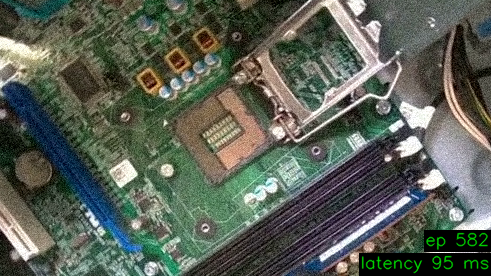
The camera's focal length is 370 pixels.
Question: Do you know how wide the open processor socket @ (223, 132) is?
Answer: approx. 3.9 centimetres

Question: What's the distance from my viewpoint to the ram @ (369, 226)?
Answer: approx. 18.7 centimetres

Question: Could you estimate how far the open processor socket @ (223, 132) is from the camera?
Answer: approx. 20.2 centimetres

